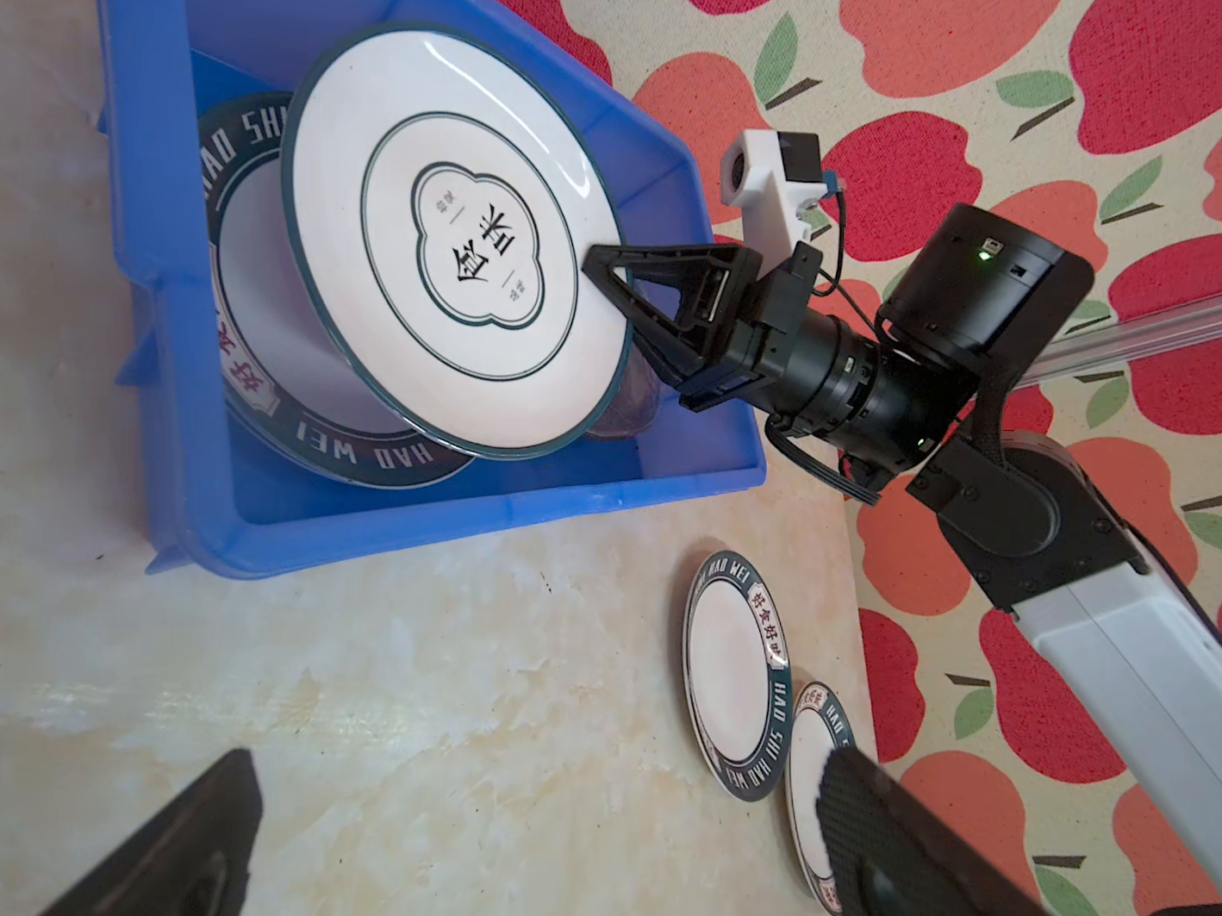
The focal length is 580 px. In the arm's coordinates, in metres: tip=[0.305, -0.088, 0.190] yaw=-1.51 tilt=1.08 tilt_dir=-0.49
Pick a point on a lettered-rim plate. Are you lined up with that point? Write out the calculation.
Lettered-rim plate: pixel (355, 462)
Where the gripper would land if lowered straight down: (191, 733)
Error right in the image ≈ 0.036 m
Error up in the image ≈ 0.100 m
Image right, in the arm's axes = (cos(yaw), sin(yaw)) = (cos(-1.51), sin(-1.51)) = (0.061, -0.998)
Image up, in the arm's axes = (-sin(yaw), cos(yaw)) = (0.998, 0.061)
Move = error right * image right + error up * image up = 0.036 * (0.061, -0.998) + 0.100 * (0.998, 0.061) = (0.102, -0.030) m
New position = tip + move = (0.305, -0.088) + (0.102, -0.030) = (0.407, -0.118) m
Distance to move = sqrt(0.102^2 + (-0.030)^2) = 0.106 m
Lined up (within 0.02 m)? 0.106 >= 0.02, so no
